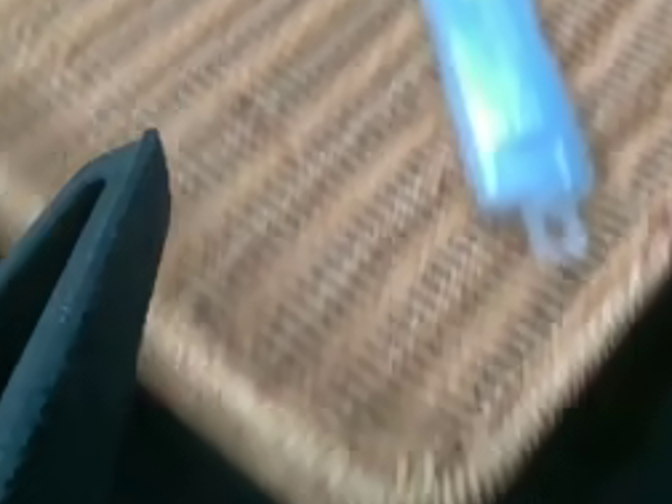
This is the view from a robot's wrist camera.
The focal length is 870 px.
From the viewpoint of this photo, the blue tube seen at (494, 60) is 26.6 cm away.
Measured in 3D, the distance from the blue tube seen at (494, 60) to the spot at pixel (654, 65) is 6.1 cm.
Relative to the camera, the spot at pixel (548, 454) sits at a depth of 24.2 cm.
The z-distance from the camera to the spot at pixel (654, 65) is 28.4 cm.
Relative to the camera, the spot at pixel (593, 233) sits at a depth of 25.7 cm.
